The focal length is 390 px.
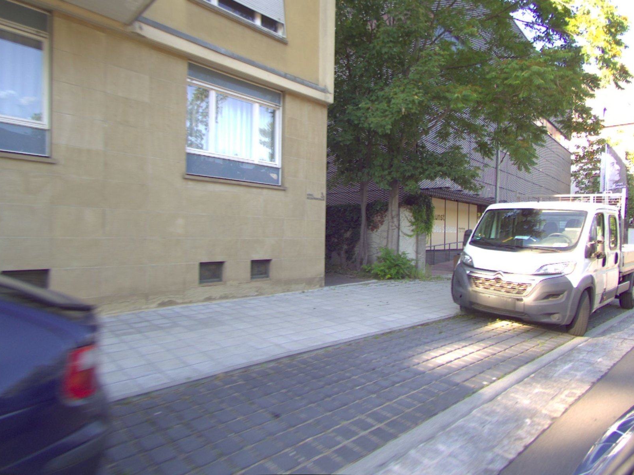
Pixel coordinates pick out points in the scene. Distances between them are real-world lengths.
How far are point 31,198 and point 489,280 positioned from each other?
712 centimetres

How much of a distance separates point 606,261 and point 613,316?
1.52 meters

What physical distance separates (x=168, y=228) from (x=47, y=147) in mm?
2167

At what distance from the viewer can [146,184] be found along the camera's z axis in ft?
21.9

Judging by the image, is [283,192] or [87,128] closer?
[87,128]

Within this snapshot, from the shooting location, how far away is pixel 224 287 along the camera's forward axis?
784 cm

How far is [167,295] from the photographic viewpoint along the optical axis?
7005 mm

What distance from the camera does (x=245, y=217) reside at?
8.17 m

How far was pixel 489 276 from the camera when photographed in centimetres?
671

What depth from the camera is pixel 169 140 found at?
6972 millimetres

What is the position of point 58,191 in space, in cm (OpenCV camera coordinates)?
(-387, -66, 576)

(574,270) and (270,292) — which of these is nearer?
(574,270)

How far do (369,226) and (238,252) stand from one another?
6.29 meters

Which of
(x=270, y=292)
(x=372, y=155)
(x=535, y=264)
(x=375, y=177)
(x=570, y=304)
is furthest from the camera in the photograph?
(x=372, y=155)

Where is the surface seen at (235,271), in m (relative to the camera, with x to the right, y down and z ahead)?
(-1.67, 0.68, 8.02)

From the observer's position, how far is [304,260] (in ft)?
30.9

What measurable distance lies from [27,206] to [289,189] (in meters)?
5.03

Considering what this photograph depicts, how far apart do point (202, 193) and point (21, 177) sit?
284 cm

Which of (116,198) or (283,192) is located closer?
(116,198)

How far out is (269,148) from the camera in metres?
9.10

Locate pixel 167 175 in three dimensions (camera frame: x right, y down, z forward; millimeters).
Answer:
(-2679, -1071, 6936)

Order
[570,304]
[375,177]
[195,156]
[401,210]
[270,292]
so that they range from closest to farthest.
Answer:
[570,304] → [195,156] → [270,292] → [375,177] → [401,210]

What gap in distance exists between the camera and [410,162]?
11193 millimetres
